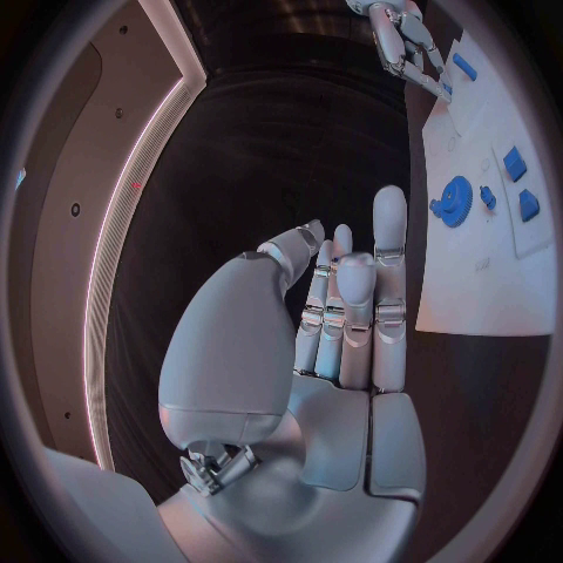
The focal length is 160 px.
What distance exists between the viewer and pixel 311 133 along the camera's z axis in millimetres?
624

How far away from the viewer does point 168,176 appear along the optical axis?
0.80 metres

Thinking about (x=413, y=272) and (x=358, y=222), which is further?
(x=358, y=222)

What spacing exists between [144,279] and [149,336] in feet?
0.91

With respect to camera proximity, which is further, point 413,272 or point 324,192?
point 324,192

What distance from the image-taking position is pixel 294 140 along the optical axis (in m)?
0.64

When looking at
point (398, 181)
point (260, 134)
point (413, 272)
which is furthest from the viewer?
point (260, 134)

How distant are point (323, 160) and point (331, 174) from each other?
0.07 m

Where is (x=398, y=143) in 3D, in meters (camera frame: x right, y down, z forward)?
(0.553, -0.540, 0.540)

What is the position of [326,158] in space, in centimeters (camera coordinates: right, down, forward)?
(18.6, -43.2, 60.1)

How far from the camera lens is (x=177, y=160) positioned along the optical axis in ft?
2.61

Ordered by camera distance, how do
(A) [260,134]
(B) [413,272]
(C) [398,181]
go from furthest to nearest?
(A) [260,134] → (C) [398,181] → (B) [413,272]

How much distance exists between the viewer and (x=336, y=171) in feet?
1.93

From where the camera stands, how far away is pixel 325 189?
59.5 cm

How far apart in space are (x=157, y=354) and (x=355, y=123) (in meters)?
1.43

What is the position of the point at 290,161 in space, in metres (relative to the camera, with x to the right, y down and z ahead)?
(0.029, -0.433, 0.633)

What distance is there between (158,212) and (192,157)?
0.35 metres

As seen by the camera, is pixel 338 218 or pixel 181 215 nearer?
pixel 338 218

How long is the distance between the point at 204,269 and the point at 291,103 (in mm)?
834

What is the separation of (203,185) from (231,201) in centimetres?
21.7

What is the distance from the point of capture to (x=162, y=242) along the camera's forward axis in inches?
29.78

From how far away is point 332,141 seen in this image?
0.60 m

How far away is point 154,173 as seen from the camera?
85.0 centimetres
